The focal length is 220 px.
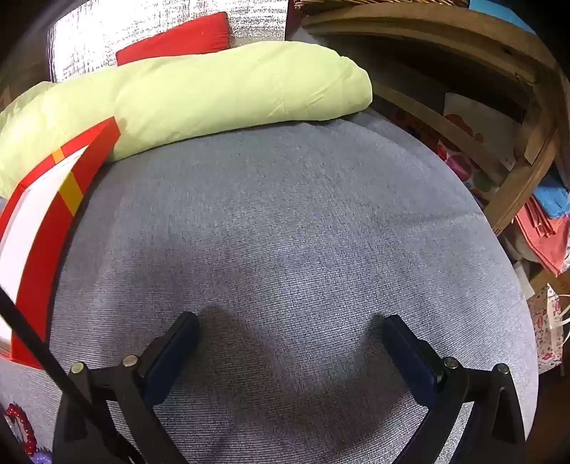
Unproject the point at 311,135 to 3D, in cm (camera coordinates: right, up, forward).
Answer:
(2.2, 11.6, 19.6)

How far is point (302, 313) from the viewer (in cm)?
9.7

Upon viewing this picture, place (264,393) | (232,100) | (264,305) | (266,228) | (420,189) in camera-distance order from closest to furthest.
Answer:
1. (264,393)
2. (264,305)
3. (266,228)
4. (420,189)
5. (232,100)

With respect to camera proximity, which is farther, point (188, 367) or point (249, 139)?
point (249, 139)

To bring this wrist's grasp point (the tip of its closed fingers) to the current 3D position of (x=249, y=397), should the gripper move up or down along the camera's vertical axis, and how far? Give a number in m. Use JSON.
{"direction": "down", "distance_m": 0.022}

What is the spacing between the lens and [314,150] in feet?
0.58

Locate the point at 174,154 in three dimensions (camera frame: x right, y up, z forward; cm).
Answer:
(-11.2, 9.5, 17.8)

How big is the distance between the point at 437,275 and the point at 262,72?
0.23 m

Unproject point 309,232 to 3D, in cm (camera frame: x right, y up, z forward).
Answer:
(1.2, 1.1, 12.4)

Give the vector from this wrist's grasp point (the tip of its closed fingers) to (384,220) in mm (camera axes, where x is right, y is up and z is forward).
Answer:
(61, 57, 3)

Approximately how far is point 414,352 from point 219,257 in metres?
0.10

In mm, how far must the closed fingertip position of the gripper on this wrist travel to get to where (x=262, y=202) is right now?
71

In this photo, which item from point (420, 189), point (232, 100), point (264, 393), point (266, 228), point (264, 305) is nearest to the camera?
point (264, 393)

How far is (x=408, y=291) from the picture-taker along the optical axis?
103 millimetres

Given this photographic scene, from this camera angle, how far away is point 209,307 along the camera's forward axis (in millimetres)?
96

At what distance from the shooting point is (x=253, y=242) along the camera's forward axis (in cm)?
11.9

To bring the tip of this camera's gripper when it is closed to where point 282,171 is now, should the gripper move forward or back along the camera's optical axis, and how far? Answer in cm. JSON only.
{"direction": "forward", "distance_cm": 2.9}

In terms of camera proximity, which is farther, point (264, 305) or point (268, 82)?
point (268, 82)

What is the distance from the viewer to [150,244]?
0.379ft

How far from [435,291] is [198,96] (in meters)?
0.26

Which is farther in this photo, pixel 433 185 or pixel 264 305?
pixel 433 185

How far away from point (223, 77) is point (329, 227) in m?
0.19

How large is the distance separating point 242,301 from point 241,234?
41mm

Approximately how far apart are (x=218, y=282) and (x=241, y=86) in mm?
193

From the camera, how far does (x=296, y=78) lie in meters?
0.17

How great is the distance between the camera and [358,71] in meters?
0.17

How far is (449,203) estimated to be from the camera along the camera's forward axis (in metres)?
0.15
